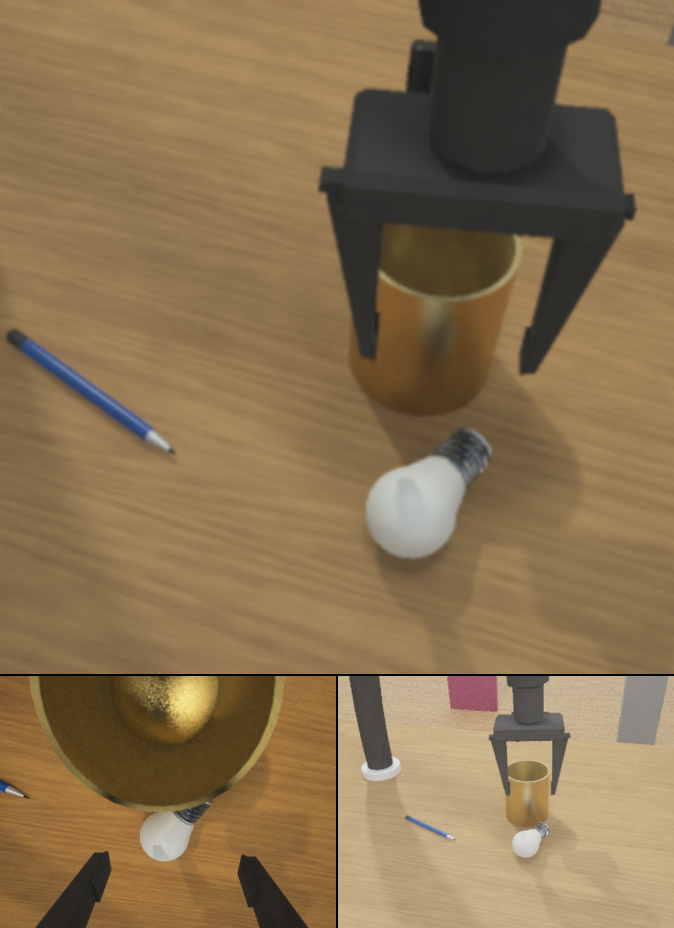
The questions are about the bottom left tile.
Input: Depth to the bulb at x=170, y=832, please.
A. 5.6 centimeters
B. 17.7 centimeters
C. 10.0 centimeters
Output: B
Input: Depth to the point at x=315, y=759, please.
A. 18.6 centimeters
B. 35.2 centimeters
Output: A
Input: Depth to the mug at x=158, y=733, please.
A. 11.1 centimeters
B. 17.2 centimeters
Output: B
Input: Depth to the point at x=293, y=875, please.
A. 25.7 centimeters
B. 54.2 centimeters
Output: A
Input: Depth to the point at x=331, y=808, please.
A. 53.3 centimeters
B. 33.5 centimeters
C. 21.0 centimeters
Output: C
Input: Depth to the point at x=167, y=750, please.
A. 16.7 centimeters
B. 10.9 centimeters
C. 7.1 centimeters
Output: A
